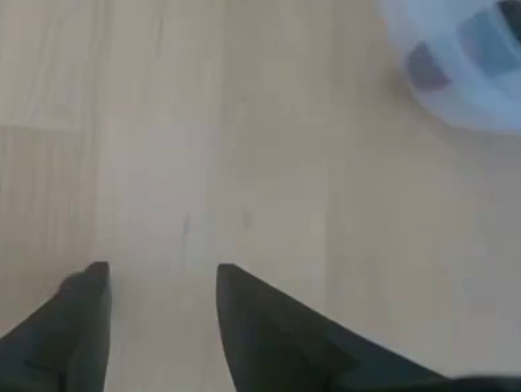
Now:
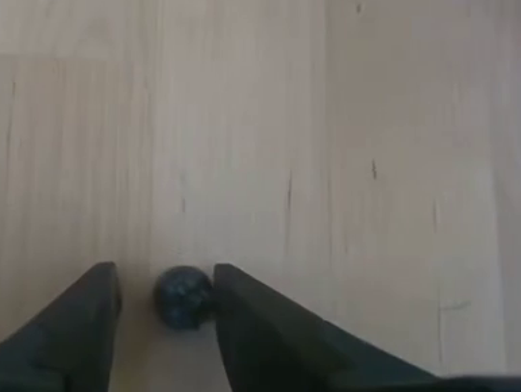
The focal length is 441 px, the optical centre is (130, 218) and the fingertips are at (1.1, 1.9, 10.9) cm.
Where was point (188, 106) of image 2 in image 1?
[121, 168]
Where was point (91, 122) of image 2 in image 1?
[55, 176]
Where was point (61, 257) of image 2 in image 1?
[32, 267]
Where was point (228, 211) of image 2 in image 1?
[143, 240]
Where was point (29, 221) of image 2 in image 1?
[10, 241]
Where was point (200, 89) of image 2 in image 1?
[129, 158]
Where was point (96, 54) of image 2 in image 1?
[61, 126]
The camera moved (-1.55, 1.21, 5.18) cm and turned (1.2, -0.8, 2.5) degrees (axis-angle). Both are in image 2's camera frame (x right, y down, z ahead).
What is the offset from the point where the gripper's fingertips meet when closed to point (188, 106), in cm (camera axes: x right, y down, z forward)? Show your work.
Same point in image 1: (121, 168)
Lens distortion: small
With the camera's turn undone = (121, 168) rotated by (-1.2, 0.8, -2.5) degrees = (125, 178)
Parallax in y = 178 - 106 = 72 px
Pixels from centre = 178 - 218 = -40 px
Depth = (focal length * move down - pixels from centre * move ahead) / parallax = (441 * 1.21 - (-40) * 5.18) / 72 = (533.61 - (-207.2)) / 72 = 740.81 / 72 = 10.3 cm
Right of the camera = (x - centre x) * depth / focal length = (188 - 130) * 10.3 / 441 = 1.4 cm
Down from the camera = (y - centre y) * depth / focal length = (106 - 218) * 10.3 / 441 = -2.6 cm
Offset = (right, down, depth) - fingertips = (1.4, -2.6, 10.3) - (1.1, 1.9, 10.9) = (0.3, -4.5, -0.6) cm
Would the fingertips close on that exact spot? no
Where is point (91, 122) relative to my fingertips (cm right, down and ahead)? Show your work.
Same point in image 1: (55, 176)
Lens distortion: small
With the camera's turn undone = (55, 176) rotated by (-1.2, 0.8, -2.5) degrees = (60, 189)
Parallax in y = 189 - 122 = 67 px
Pixels from centre = 189 - 218 = -29 px
Depth = (focal length * move down - pixels from centre * move ahead) / parallax = (441 * 1.21 - (-29) * 5.18) / 67 = (533.61 - (-150.22)) / 67 = 683.83 / 67 = 10.2 cm
Right of the camera = (x - centre x) * depth / focal length = (91 - 130) * 10.2 / 441 = -0.9 cm
Down from the camera = (y - centre y) * depth / focal length = (122 - 218) * 10.2 / 441 = -2.2 cm
Offset = (right, down, depth) - fingertips = (-0.9, -2.2, 10.2) - (1.1, 1.9, 10.9) = (-2.0, -4.1, -0.7) cm
Would the fingertips close on that exact spot? no
